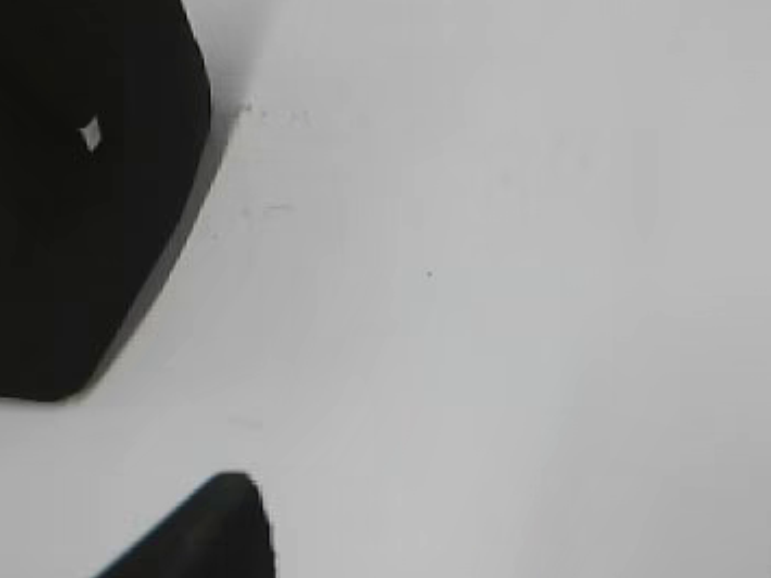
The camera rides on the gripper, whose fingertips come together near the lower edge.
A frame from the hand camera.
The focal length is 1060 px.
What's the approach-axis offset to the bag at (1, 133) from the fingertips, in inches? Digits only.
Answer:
8.1
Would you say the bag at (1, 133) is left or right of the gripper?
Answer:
left
